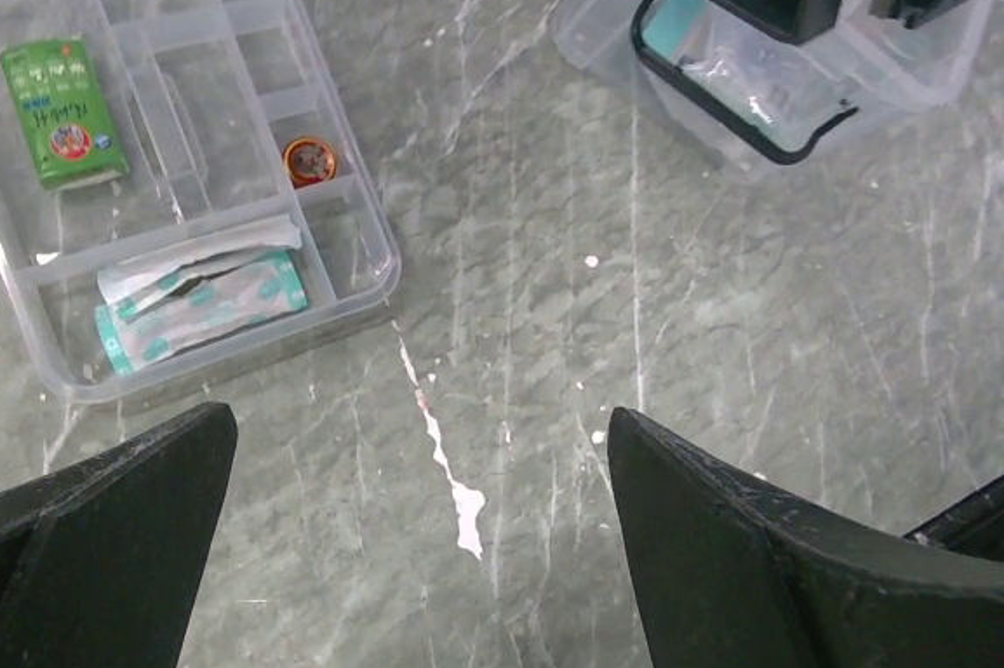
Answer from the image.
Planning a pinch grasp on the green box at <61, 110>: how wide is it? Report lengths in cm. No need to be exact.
It measures about 3 cm.
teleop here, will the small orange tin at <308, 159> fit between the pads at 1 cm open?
Nope.
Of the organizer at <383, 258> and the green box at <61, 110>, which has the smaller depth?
The green box is closest.
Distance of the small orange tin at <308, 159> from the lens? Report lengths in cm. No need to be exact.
Around 33 cm.
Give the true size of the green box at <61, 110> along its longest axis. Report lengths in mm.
About 59 mm.
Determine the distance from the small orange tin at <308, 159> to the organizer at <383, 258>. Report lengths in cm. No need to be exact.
Estimated: 6 cm.
